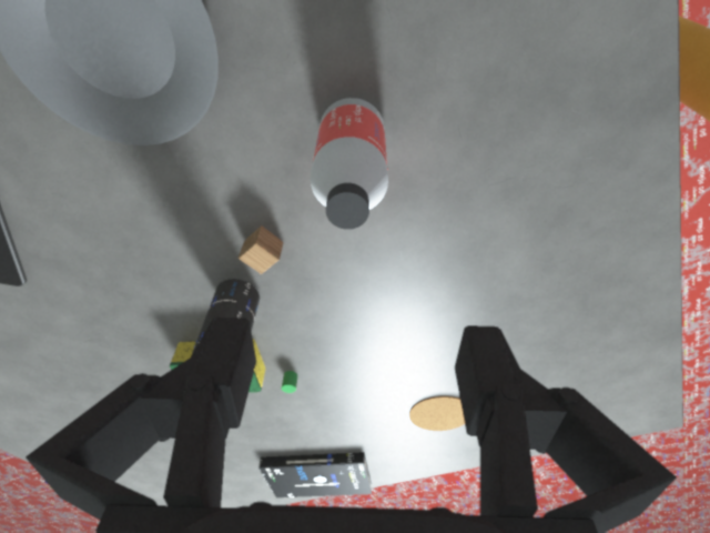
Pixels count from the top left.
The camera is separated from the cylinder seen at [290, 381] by 25 inches.
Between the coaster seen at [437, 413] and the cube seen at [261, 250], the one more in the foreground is the cube.
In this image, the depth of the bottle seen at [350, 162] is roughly 12 inches.
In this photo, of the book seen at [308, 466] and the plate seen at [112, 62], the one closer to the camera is the plate.
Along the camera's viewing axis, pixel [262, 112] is 15 inches out.
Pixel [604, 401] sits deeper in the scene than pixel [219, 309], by 8 inches.
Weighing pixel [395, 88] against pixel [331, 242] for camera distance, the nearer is pixel [395, 88].
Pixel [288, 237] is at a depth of 19 inches.
